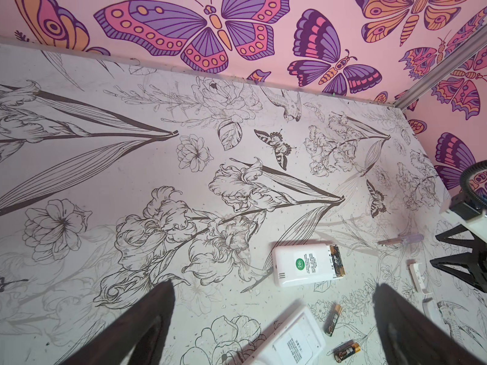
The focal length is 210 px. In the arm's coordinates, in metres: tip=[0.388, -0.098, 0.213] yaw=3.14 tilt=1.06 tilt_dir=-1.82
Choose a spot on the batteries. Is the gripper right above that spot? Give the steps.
Batteries: pixel (336, 261)
Where the gripper would land: (203, 306)
Error right in the image ≈ 0.207 m
Error up in the image ≈ 0.061 m
Image right, in the arm's axes = (cos(yaw), sin(yaw)) = (cos(3.14), sin(3.14)) = (-1.000, 0.002)
Image up, in the arm's axes = (-sin(yaw), cos(yaw)) = (-0.002, -1.000)
Move = error right × image right + error up × image up = 0.207 × (-1.000, 0.002) + 0.061 × (-0.002, -1.000) = (-0.207, -0.061) m
New position = tip + move = (0.388, -0.098) + (-0.207, -0.061) = (0.181, -0.159) m
Length of the move = √((-0.207)² + (-0.061)²) = 0.216 m
Lined up (within 0.02 m)? 0.216 ≥ 0.02, so no
